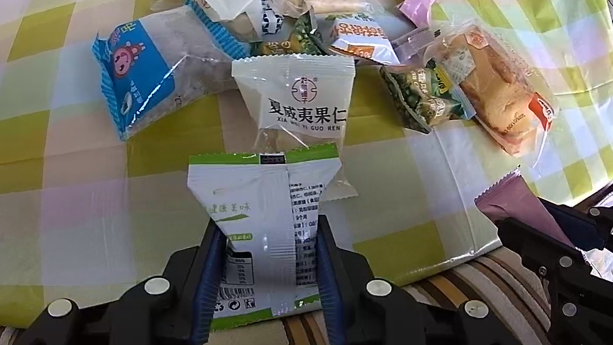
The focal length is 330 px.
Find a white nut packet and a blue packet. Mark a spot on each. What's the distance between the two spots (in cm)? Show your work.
White nut packet: at (299, 106), depth ≈ 16.4 cm
Blue packet: at (141, 69), depth ≈ 15.2 cm
Offset in the image plane ≈ 8.2 cm
Depth offset = 16.4 - 15.2 = 1.2 cm
Total distance = sqrt(offset in the image plane^2 + depth offset^2) = sqrt(8.2^2 + 1.2^2) = 8.3 cm
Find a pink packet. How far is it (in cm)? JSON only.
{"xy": [506, 201], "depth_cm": 13.9}
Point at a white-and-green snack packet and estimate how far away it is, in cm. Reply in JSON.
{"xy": [262, 196], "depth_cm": 11.1}
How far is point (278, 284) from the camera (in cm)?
10.6
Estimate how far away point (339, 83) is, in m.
0.17
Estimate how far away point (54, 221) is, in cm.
15.0
